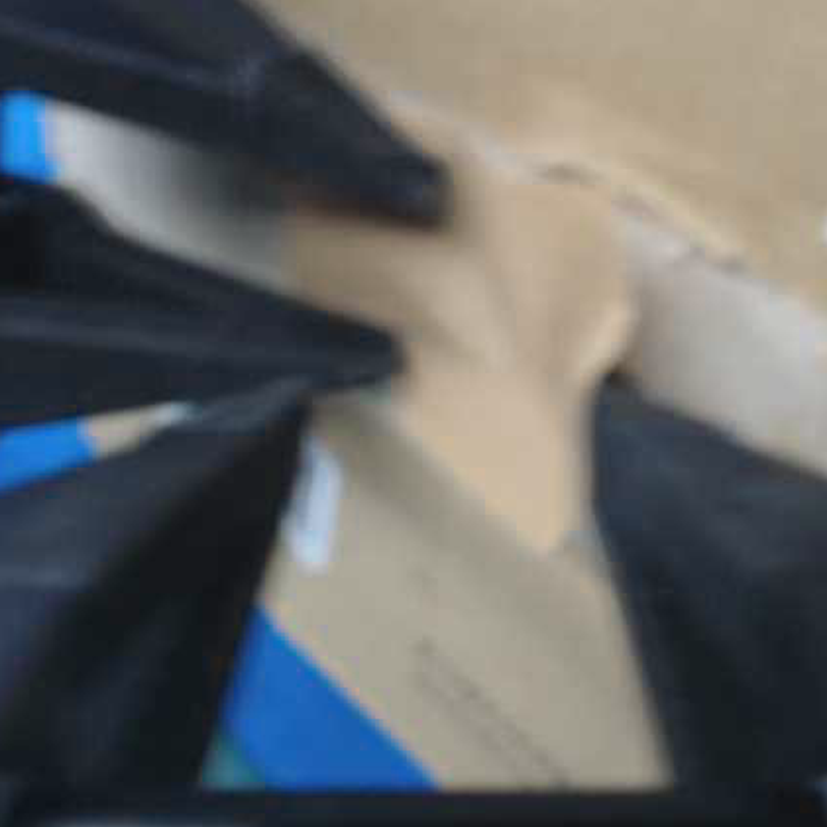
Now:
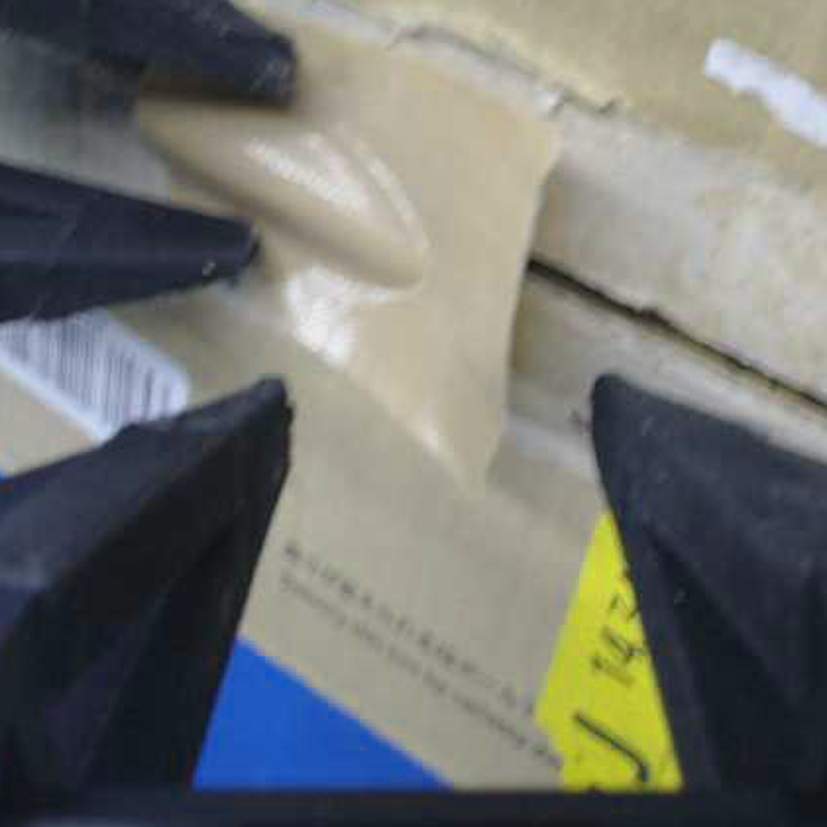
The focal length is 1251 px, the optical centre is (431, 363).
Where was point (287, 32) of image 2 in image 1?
[438, 162]
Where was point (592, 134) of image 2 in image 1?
[716, 288]
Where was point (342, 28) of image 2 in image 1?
[491, 162]
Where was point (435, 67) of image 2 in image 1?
[571, 208]
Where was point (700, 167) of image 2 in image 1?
[821, 332]
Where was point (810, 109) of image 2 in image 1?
out of view
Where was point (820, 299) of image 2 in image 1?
out of view
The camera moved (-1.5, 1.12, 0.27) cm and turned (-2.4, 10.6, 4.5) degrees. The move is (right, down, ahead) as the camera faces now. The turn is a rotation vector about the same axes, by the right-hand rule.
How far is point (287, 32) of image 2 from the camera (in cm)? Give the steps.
In image 1: (438, 162)
Lens distortion: small
Corrected for the turn = (438, 162) rotated by (2.4, -10.6, -4.5) degrees = (185, 113)
Shift in x = 185 - 287 = -102 px
Pixels from centre = 185 - 431 = -246 px
Depth = (focal length * move right - pixels from centre * move ahead) / shift = (1251 * (-1.5) - (-246) * 0.27) / (-102) = (-1876.5 - (-66.42)) / (-102) = -1810.08 / (-102) = 17.7 cm
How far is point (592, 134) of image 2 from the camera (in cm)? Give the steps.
In image 1: (716, 288)
Lens distortion: small
Corrected for the turn = (716, 288) rotated by (2.4, -10.6, -4.5) degrees = (472, 225)
Shift in x = 472 - 592 = -120 px
Pixels from centre = 472 - 431 = 41 px
Depth = (focal length * move right - pixels from centre * move ahead) / shift = (1251 * (-1.5) - 41 * 0.27) / (-120) = (-1876.5 - 11.07) / (-120) = -1887.57 / (-120) = 15.7 cm
